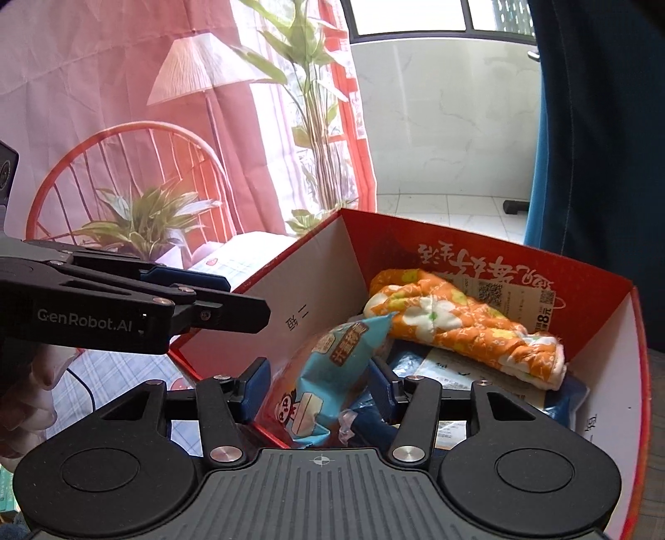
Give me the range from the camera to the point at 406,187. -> 73.9 in or so.
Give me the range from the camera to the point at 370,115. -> 65.6 in or so.
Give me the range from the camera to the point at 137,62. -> 13.4 in or so.
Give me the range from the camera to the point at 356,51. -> 56.1 in or so.
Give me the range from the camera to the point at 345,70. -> 27.7 in or so.
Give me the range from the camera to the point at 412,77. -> 55.3 in or so.
